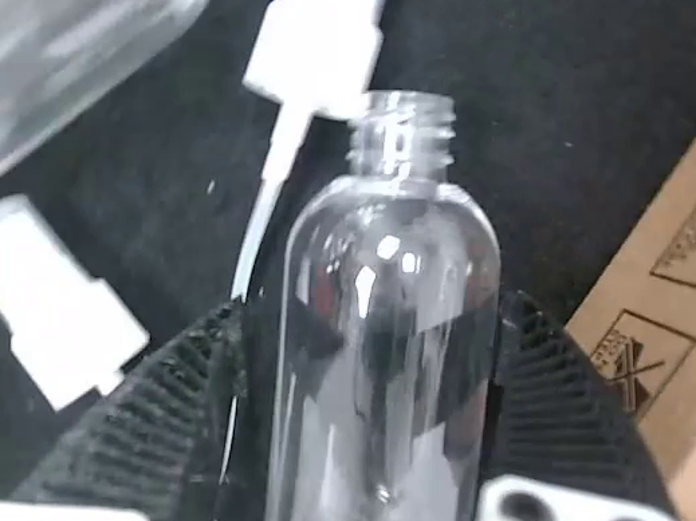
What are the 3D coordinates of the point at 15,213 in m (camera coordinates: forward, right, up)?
(0.126, -0.071, 0.010)

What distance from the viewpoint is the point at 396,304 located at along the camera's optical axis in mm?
102

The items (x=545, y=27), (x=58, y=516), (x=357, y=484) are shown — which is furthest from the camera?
(x=545, y=27)

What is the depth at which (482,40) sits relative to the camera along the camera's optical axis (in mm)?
139

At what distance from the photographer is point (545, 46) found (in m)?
0.140

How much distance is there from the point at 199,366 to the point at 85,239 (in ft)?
0.167

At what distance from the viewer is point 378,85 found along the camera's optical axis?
138mm

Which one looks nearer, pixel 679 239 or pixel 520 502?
pixel 520 502

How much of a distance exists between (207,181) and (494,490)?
3.55 inches

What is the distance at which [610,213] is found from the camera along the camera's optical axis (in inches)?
5.80

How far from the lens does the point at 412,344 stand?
10.3 cm

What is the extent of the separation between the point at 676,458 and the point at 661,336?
25mm

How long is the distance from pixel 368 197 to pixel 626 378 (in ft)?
0.199

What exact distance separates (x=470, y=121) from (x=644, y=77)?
0.041 m

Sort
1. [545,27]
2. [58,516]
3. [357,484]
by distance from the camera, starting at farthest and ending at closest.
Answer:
1. [545,27]
2. [357,484]
3. [58,516]

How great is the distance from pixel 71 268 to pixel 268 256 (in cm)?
4.3

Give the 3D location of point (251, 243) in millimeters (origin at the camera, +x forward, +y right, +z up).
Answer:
(138, -22, 4)

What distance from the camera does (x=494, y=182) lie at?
14.4cm

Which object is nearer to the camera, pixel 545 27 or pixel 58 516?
pixel 58 516

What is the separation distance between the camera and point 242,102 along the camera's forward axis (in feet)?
0.444

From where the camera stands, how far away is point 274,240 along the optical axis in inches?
5.50

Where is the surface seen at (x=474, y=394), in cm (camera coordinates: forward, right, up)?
(11.0, 2.2, -2.4)

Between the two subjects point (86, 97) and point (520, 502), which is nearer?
point (520, 502)
